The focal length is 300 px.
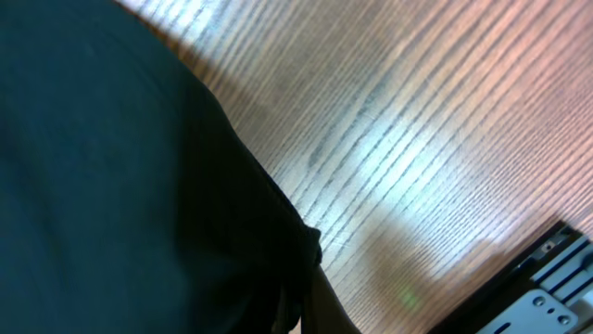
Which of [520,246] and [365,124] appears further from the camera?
[520,246]

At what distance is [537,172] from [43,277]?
37.2 centimetres

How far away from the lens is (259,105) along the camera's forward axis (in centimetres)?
18.2

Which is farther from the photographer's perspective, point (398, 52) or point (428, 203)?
point (428, 203)

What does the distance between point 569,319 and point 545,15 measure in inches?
9.35

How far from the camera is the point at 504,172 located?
21.9 centimetres

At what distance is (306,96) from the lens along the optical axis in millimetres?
183

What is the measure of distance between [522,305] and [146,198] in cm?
30.0

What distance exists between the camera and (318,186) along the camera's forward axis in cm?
20.8

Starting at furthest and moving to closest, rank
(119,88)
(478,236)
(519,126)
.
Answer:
(478,236) → (519,126) → (119,88)

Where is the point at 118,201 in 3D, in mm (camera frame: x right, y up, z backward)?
(-122, -25, -207)

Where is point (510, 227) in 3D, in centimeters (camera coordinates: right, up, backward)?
(17.6, -5.0, -24.1)

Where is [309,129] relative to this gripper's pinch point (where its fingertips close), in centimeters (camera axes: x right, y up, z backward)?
(1.0, 5.8, -9.6)

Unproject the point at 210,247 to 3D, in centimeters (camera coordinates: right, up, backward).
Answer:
(-6.1, -6.0, -22.0)

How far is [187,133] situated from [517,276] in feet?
0.928

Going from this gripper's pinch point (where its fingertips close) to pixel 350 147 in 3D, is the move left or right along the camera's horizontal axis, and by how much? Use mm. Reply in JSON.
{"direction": "right", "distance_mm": 38}

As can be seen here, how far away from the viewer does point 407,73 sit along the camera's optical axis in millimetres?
184

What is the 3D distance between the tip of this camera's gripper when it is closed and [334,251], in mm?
144

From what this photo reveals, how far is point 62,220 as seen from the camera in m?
0.207

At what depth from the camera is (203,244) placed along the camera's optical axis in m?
0.221

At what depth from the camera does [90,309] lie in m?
0.229

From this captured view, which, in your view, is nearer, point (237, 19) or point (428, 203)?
point (237, 19)

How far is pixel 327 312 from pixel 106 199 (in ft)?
0.652

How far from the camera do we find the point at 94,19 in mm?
169

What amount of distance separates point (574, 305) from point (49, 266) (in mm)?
417

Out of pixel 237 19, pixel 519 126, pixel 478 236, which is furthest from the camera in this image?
pixel 478 236

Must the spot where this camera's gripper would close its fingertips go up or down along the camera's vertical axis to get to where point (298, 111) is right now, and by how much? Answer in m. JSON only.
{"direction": "up", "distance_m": 0.068}
